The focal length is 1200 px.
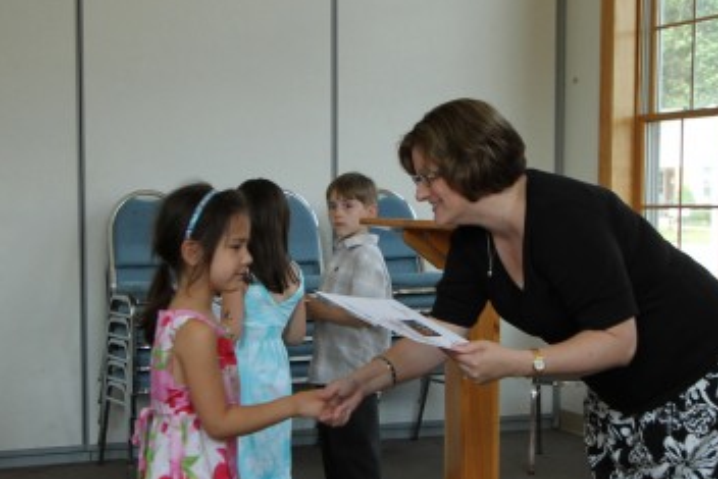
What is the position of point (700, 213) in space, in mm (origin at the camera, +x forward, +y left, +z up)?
(5685, -1614, 125)

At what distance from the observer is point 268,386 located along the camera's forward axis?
3721mm

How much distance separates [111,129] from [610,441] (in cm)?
359

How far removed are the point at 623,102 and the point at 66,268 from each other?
2842mm

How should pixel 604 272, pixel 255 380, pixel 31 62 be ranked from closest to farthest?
pixel 604 272
pixel 255 380
pixel 31 62

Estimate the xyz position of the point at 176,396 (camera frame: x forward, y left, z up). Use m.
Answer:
(2.29, 0.35, -0.30)

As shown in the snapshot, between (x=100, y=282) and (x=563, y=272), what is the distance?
144 inches

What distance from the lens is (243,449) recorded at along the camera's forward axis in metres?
3.72

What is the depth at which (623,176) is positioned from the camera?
607cm

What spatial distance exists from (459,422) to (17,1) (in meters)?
3.18

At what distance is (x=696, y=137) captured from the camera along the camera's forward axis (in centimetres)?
570

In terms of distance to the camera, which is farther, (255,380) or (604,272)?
(255,380)

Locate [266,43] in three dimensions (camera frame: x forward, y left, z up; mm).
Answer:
(5815, 446, 940)

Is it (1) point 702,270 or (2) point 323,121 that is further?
(2) point 323,121

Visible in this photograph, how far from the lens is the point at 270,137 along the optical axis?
5.82 metres

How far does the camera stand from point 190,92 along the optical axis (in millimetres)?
5663

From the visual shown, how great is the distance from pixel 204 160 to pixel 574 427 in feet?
7.68

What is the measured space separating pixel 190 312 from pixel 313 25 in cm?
380

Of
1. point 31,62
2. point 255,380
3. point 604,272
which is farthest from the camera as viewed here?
point 31,62

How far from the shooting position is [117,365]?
540 centimetres

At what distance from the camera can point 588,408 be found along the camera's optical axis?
2561 millimetres

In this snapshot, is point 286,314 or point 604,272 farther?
point 286,314

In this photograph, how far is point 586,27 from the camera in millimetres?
6230
